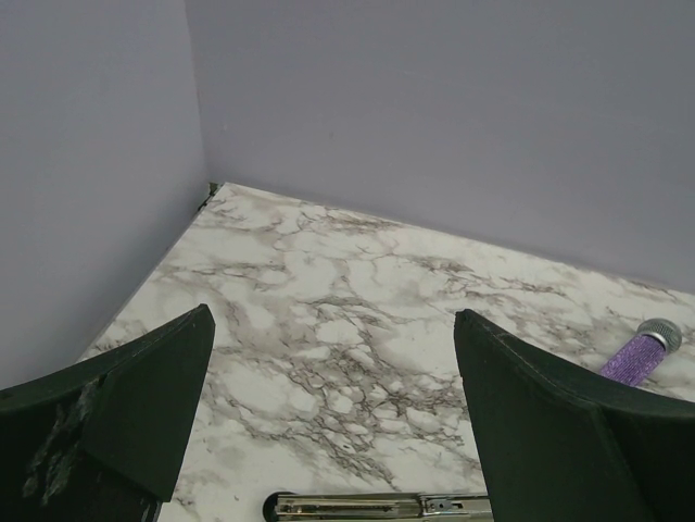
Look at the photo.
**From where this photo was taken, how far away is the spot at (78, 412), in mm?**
76 millimeters

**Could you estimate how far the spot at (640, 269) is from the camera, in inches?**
26.8 inches

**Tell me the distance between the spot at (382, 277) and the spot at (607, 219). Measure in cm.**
35.4 centimeters

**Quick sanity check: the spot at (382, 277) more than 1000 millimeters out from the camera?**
no

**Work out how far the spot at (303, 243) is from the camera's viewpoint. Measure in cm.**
65.4 centimeters

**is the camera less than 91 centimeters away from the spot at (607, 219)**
yes

